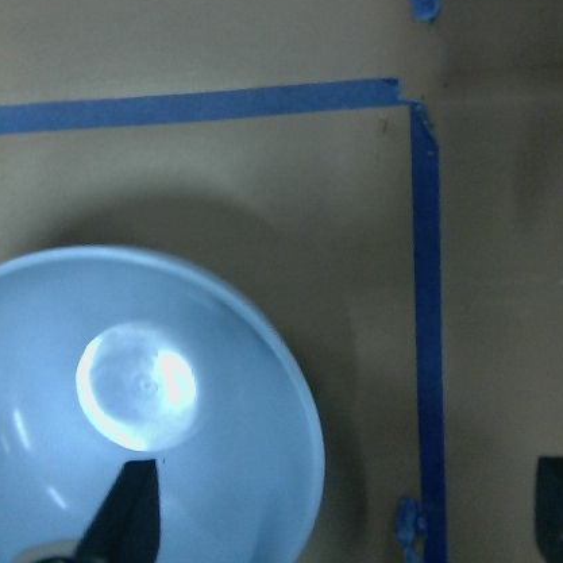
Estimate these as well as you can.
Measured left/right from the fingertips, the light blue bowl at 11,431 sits 119 millimeters to the left.
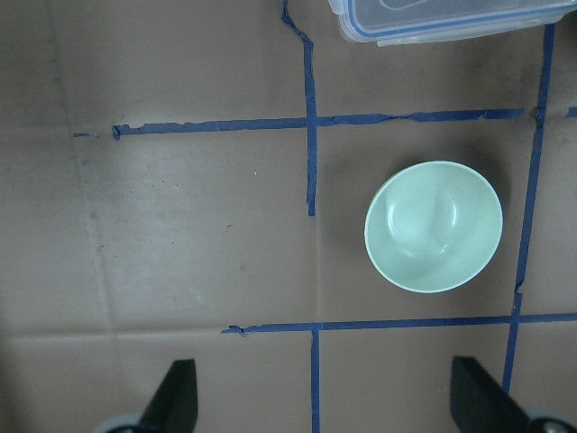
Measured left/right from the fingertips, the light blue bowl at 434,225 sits 144 millimeters to the right.
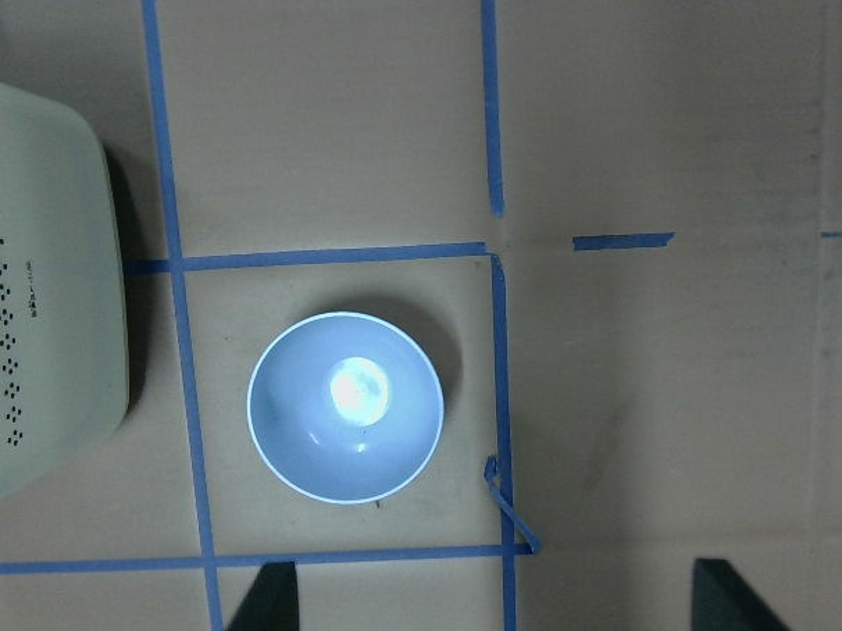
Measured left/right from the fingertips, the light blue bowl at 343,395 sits 92 millimeters to the left.
